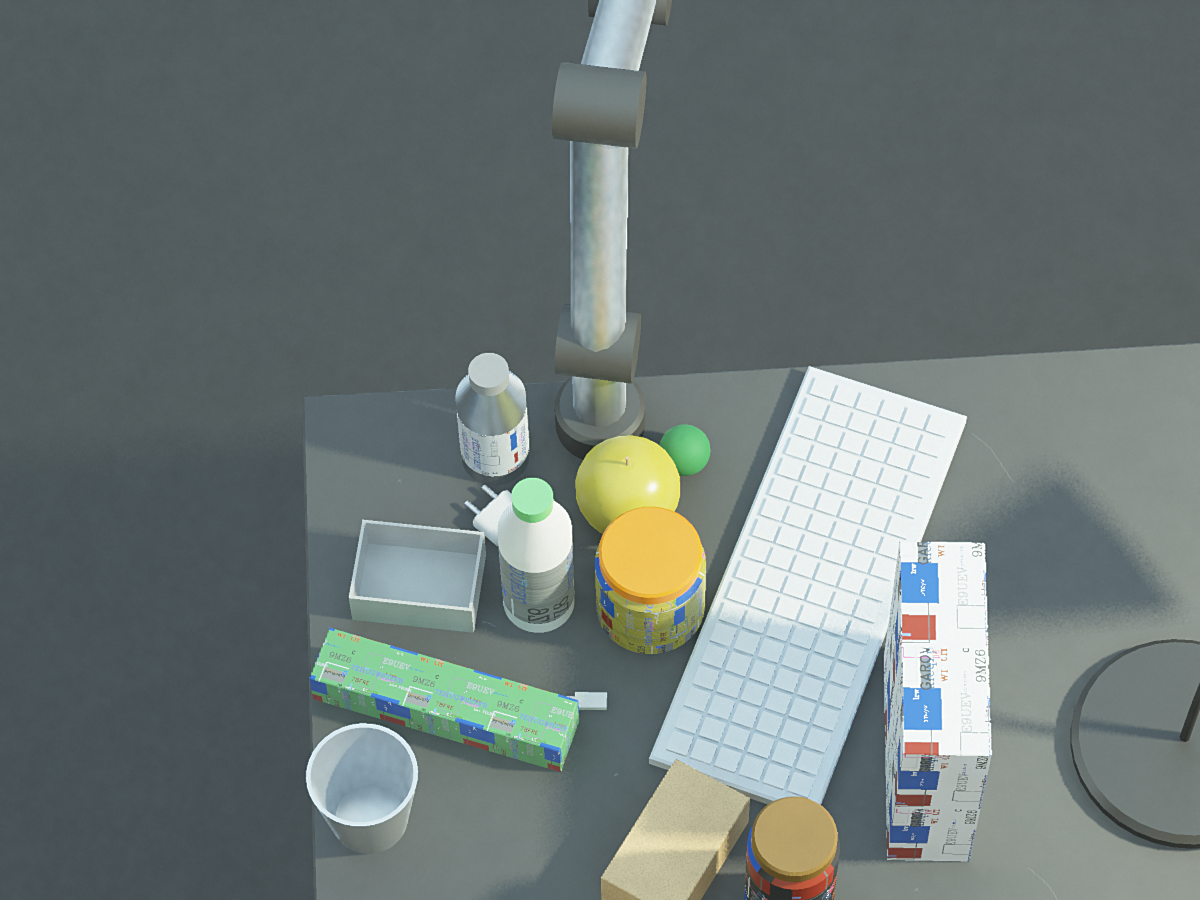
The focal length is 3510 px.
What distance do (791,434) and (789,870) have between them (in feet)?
1.44

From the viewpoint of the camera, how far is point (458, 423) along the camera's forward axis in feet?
8.76

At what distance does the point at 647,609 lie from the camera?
8.453ft

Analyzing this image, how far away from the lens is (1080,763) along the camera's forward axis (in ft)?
8.46

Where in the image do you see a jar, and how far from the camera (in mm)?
[792,852], 2407 mm

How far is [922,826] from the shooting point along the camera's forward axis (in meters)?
2.50

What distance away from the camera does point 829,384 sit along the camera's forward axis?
2737 mm

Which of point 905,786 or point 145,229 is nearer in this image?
point 905,786

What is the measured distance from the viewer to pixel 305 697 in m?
3.45

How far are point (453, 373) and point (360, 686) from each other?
1060 millimetres

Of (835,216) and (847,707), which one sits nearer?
(847,707)

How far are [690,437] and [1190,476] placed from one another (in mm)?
389

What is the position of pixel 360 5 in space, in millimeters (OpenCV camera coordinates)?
(-263, -488, 3850)

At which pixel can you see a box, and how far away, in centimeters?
(445, 699), 258.7 centimeters

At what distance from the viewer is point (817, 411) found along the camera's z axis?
107.30 inches

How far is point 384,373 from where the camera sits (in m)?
3.62

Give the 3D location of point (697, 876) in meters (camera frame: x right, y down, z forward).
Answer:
(0.070, 0.305, 2.509)

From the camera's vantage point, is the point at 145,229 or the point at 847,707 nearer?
the point at 847,707

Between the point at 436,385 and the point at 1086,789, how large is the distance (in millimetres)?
1206
